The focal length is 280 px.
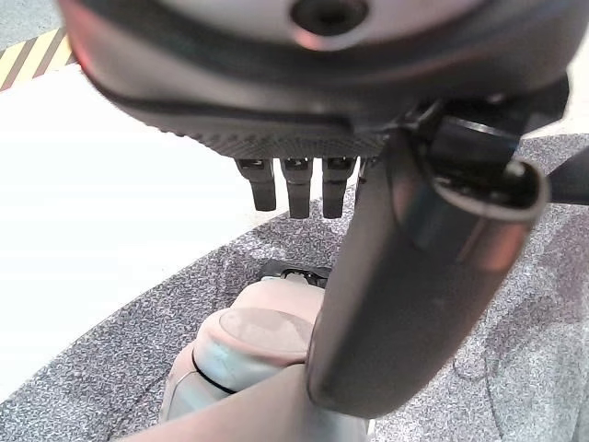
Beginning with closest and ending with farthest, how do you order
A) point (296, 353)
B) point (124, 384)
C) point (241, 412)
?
point (241, 412), point (296, 353), point (124, 384)

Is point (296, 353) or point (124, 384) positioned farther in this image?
point (124, 384)

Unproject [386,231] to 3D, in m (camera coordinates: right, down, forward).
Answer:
(0.018, 0.000, 0.065)

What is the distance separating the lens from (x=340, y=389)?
9.4 cm

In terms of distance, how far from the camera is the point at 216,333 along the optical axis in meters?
0.176

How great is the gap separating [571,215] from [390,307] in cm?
71.4

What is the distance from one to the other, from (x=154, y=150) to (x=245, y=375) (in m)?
0.466

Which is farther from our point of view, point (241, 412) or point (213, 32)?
point (241, 412)

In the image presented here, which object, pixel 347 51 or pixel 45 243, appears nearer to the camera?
pixel 347 51

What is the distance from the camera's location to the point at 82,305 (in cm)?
45.3

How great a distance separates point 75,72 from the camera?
50.1cm

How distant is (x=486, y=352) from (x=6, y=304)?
32.48 inches

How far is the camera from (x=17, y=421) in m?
0.418

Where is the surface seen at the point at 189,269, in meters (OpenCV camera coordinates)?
(-0.204, 0.064, 0.475)

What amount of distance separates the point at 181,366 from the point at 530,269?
24.66 inches

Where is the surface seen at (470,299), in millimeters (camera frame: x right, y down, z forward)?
(38, 16, 66)

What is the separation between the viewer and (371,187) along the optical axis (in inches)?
2.72

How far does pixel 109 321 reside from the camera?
451 millimetres

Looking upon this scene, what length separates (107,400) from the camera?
437 millimetres

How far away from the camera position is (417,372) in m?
0.081

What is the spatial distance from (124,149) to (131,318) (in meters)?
0.289

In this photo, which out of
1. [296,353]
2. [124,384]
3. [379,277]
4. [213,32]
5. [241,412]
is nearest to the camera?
[213,32]

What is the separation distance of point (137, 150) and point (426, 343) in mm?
560
